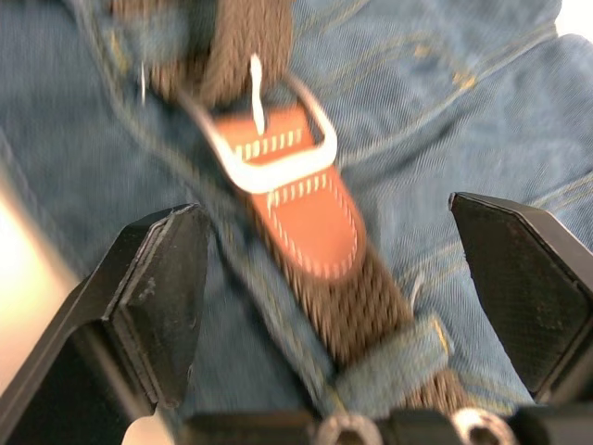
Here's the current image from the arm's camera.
Question: The buckle @ (x=278, y=147) is how far from the camera?
(A) 0.06 m
(B) 0.12 m
(C) 0.03 m
Answer: B

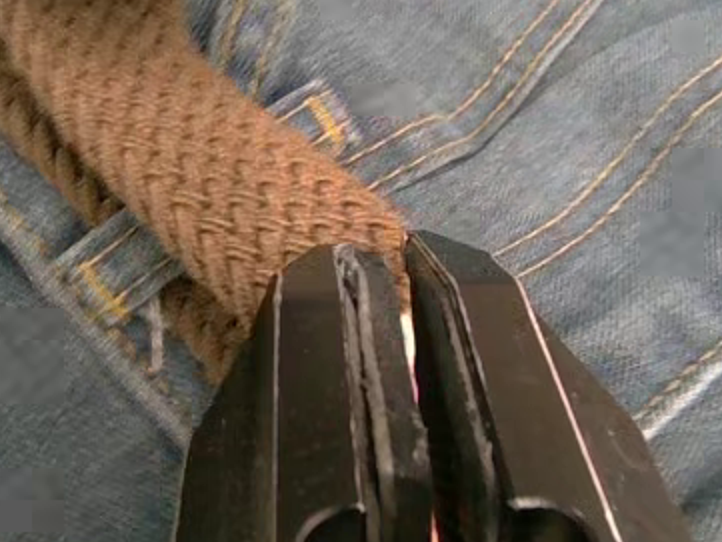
Question: The dark-brown braided woven belt @ (x=163, y=147) is how far from the camera?
(A) 0.10 m
(B) 0.06 m
Answer: A

